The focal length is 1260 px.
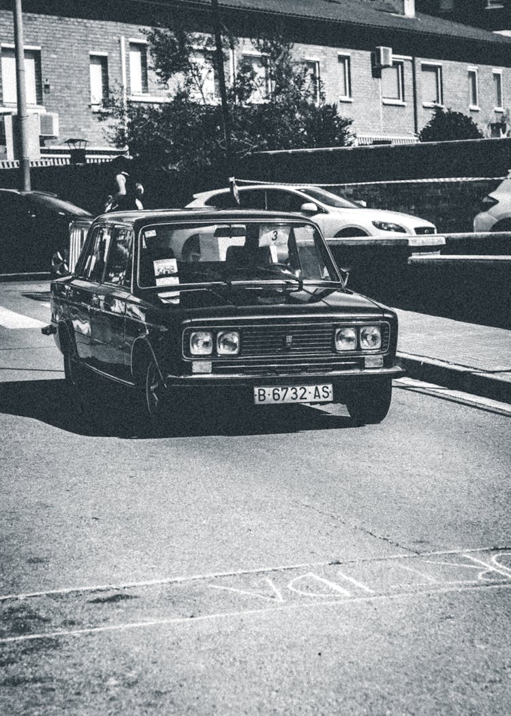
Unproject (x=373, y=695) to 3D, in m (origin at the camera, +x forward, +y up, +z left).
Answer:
(3.94, -1.06, -0.37)

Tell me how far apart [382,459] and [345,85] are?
3947 centimetres

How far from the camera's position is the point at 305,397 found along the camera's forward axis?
8.50 metres

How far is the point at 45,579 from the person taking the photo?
17.2 ft

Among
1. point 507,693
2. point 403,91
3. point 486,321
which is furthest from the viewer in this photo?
point 403,91

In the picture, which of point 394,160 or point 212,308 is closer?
point 212,308

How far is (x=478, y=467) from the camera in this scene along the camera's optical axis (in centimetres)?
762

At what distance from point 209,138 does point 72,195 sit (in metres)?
4.68

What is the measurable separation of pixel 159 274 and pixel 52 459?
5.98ft

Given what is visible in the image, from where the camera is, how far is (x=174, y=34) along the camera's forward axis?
3017 cm

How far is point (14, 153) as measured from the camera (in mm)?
26406

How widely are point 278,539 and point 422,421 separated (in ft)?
12.2

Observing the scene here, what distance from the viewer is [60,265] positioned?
1502cm

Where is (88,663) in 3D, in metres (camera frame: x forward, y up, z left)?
(4.27, -1.04, 0.57)

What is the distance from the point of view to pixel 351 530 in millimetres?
6020

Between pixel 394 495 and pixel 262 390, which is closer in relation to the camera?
pixel 394 495

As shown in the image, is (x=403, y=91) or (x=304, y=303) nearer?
(x=304, y=303)

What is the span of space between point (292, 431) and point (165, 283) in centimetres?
141

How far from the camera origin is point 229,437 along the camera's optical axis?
862 cm

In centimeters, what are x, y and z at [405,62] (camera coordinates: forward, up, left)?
(4759, 1120, -567)

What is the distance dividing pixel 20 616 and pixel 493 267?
1031cm

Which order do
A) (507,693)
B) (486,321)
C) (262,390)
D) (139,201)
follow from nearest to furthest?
1. (507,693)
2. (262,390)
3. (486,321)
4. (139,201)

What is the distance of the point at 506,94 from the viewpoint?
5259 centimetres
